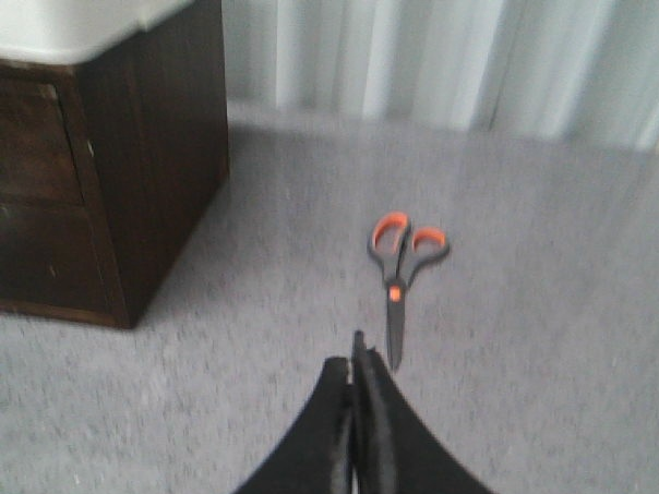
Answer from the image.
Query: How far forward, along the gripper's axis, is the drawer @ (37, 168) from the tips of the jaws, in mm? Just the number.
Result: 216
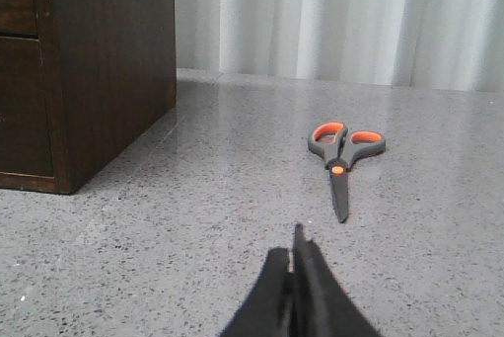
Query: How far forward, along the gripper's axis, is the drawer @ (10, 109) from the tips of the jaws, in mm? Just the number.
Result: 226
